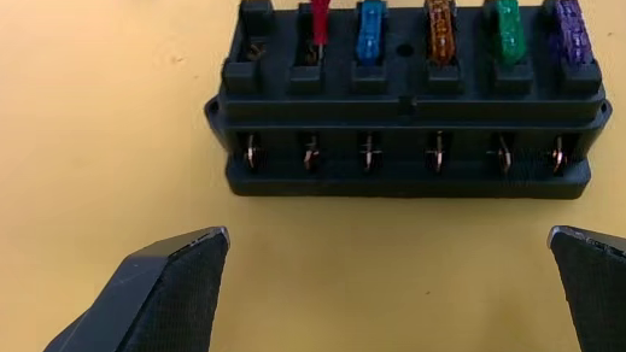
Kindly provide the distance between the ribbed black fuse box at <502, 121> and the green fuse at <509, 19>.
~2.4 centimeters

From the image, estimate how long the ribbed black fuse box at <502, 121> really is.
~9.2 centimeters

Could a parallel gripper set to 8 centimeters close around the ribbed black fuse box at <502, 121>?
Yes

